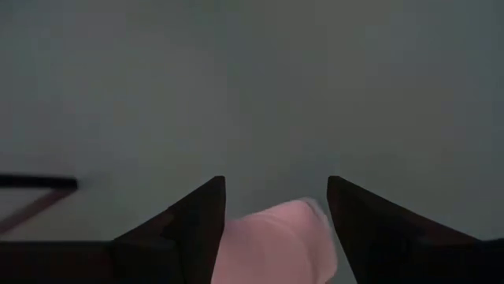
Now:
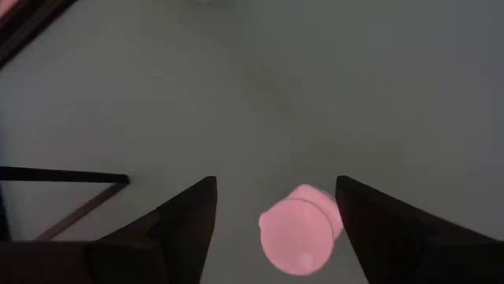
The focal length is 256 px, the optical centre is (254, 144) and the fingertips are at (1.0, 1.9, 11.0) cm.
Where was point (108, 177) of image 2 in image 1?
[51, 182]
